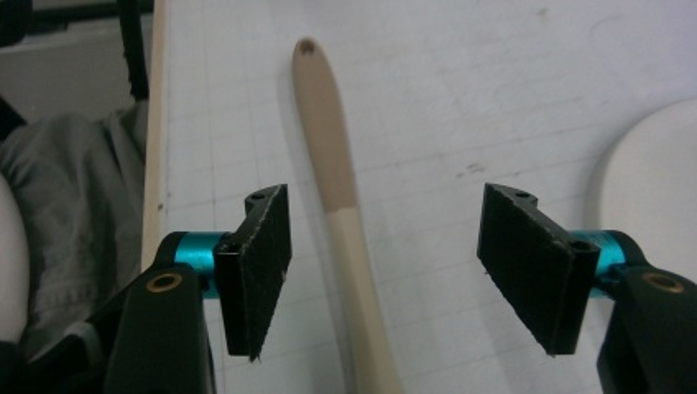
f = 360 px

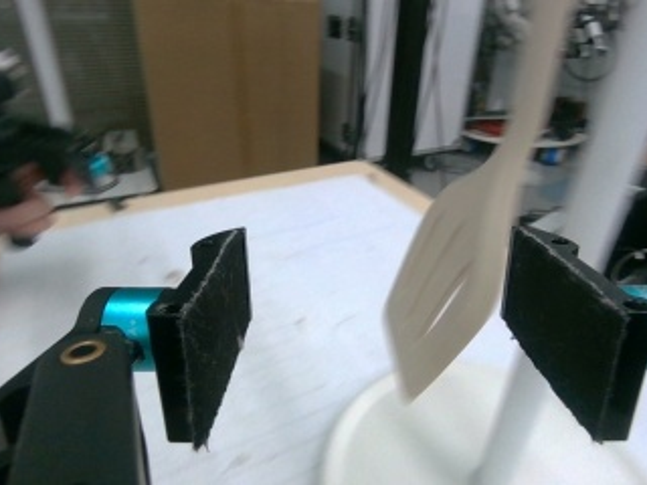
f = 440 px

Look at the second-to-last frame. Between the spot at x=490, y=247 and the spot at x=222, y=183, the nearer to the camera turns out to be the spot at x=490, y=247.
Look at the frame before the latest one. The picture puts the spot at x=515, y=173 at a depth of 18.6 cm.
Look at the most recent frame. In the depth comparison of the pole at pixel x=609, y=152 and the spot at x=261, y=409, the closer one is the pole at pixel x=609, y=152.
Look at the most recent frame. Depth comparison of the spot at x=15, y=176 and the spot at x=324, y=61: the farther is the spot at x=324, y=61.
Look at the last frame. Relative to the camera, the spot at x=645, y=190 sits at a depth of 150.9 cm.
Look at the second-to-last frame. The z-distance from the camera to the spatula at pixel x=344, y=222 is 16.8 cm.
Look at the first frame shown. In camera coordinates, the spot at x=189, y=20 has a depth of 24.5 cm.
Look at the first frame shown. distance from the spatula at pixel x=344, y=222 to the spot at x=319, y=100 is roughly 7.2 cm
